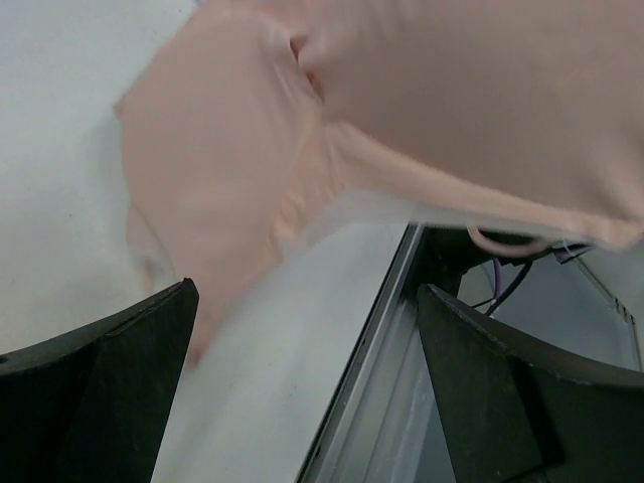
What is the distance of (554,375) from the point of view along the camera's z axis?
64mm

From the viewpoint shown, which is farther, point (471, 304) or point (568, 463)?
point (471, 304)

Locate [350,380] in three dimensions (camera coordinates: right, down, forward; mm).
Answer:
(26, 120, 344)

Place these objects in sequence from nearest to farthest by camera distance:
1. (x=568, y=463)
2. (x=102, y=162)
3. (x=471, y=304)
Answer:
(x=568, y=463)
(x=102, y=162)
(x=471, y=304)

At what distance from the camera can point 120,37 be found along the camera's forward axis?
0.35 metres

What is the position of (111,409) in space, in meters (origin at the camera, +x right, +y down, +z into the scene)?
(-0.049, 0.038, 0.091)

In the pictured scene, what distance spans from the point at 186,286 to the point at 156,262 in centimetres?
16.1

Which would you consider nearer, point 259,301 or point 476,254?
point 259,301

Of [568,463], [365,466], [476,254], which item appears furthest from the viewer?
[476,254]

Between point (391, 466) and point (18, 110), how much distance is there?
1.302 feet

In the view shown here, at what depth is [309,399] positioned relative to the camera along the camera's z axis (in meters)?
0.32

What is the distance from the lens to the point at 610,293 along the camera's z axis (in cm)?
81.9

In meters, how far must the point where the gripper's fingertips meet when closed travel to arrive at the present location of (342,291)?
0.23

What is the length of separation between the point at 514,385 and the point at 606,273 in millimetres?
933

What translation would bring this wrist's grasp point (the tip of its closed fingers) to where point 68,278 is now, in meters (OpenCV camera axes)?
(-0.155, 0.004, 0.100)

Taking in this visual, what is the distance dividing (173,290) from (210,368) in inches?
6.53

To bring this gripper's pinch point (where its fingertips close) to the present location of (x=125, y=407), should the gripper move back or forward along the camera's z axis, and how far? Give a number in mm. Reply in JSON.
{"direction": "back", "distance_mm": 52}

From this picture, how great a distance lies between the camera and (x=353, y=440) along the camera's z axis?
1.053 ft

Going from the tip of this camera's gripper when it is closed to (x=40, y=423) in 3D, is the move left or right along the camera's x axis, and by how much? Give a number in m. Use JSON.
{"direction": "left", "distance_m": 0.043}

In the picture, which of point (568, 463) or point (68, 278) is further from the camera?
point (68, 278)

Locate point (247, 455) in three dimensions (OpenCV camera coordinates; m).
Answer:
(-0.051, 0.146, 0.270)

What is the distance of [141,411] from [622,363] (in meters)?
0.87

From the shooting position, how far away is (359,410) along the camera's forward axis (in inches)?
13.25

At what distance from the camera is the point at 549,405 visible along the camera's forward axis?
0.06 m

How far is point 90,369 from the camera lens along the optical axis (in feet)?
0.27

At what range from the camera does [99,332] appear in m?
0.09

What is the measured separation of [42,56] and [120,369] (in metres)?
0.32
